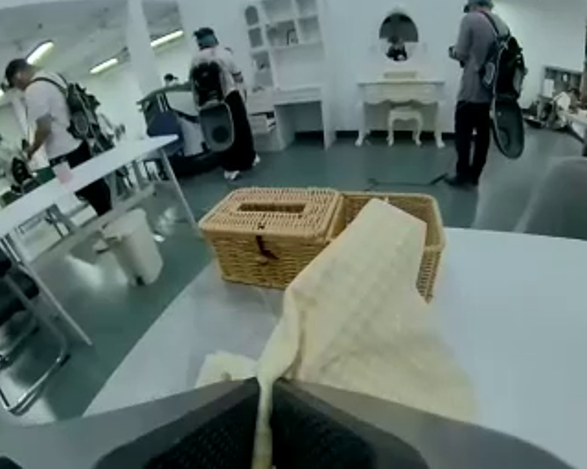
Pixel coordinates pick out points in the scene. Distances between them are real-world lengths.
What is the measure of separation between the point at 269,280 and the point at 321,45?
11.544ft

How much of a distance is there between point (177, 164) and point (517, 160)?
3.845 m

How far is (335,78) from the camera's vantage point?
3.184 m

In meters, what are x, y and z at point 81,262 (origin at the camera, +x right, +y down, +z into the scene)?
(-1.714, 0.215, 1.887)

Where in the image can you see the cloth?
(368, 317)

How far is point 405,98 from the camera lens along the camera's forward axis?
283.4 centimetres

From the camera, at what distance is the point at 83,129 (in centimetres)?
163.2

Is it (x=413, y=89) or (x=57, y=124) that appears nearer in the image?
(x=57, y=124)

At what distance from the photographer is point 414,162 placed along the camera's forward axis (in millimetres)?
2694

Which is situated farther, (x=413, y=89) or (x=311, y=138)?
(x=311, y=138)

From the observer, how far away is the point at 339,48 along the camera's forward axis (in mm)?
2987

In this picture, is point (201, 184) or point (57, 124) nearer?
point (57, 124)

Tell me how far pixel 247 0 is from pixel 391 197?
3899 mm

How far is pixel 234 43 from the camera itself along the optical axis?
3.243m

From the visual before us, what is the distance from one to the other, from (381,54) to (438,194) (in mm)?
1956

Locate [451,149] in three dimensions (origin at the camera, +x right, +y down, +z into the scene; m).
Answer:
(1.812, -0.970, 2.917)

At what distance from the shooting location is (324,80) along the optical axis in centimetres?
319.4

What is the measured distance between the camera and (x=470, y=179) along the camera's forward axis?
2145mm
